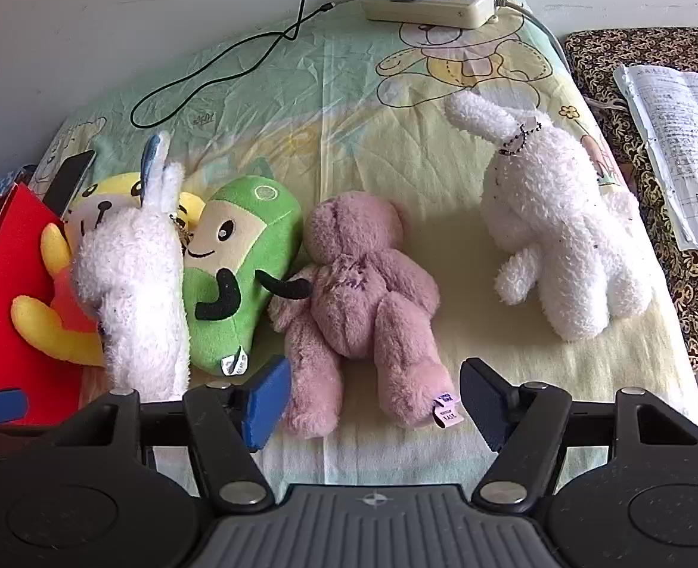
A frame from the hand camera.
Query: What's the depth to pixel x=116, y=425?
Result: 0.073 m
Query: How far into the scene is pixel x=477, y=152, counting from the camera?
Result: 0.327 m
Query: Distance between pixel x=116, y=425 and pixel x=478, y=533 please
Result: 0.065 m
